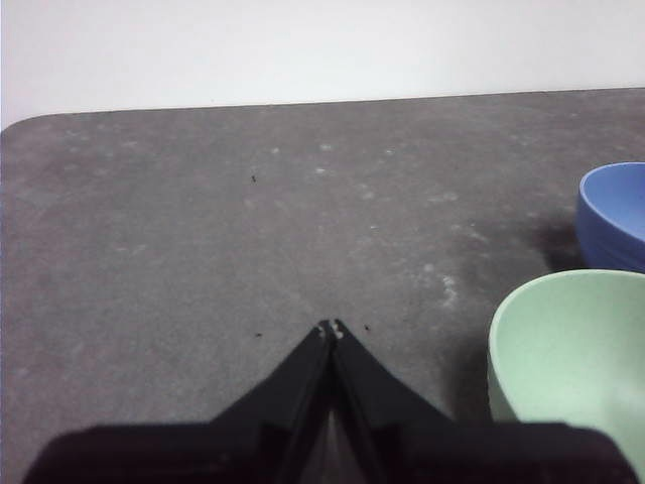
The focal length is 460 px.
shallower of pixel (435, 405) and pixel (399, 290)	pixel (435, 405)
shallower of pixel (480, 375) and pixel (579, 67)	pixel (480, 375)
shallower of pixel (135, 38) and pixel (132, 393)	pixel (132, 393)
pixel (131, 253) camera depth	39.5 centimetres
point-to-point distance pixel (579, 67)–pixel (135, 38)	76.4 centimetres
